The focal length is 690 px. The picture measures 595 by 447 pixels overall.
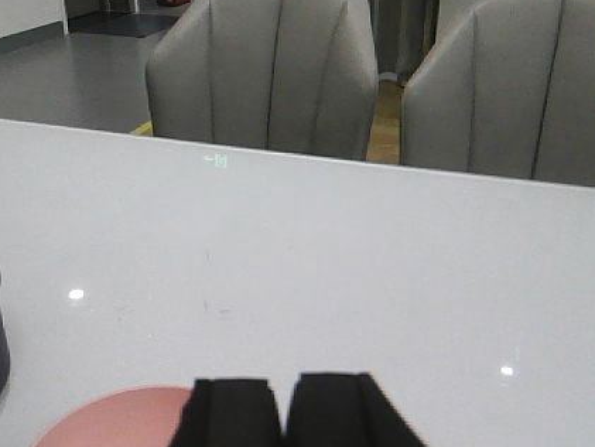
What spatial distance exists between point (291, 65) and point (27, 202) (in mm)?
740

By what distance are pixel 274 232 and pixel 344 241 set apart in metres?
0.076

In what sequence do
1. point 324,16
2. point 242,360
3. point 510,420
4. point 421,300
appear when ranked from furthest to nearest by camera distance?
1. point 324,16
2. point 421,300
3. point 242,360
4. point 510,420

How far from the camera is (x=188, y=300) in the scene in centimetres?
63.0

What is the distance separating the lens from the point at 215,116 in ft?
4.844

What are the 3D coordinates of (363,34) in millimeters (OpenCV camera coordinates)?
(124, -355, 1329)

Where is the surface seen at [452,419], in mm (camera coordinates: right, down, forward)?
(110, 139, 499)

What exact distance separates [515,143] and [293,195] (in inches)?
24.35

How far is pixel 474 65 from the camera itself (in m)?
1.270

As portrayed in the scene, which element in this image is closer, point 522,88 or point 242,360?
point 242,360

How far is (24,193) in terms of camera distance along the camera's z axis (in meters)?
0.840

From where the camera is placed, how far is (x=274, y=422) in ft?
0.331

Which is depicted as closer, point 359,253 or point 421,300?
point 421,300

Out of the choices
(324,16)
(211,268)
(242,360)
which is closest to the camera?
(242,360)

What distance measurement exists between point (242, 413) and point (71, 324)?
528 millimetres

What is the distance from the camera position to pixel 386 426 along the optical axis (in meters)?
0.097

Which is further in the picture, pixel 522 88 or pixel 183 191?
pixel 522 88

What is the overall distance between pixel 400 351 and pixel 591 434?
149mm

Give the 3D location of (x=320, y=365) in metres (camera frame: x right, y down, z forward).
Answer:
(0.018, 0.113, 0.551)

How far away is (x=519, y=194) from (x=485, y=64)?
494mm

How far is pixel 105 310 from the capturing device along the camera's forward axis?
2.011ft

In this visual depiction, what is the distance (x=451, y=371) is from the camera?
1.798 ft

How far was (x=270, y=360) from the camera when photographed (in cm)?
55.4
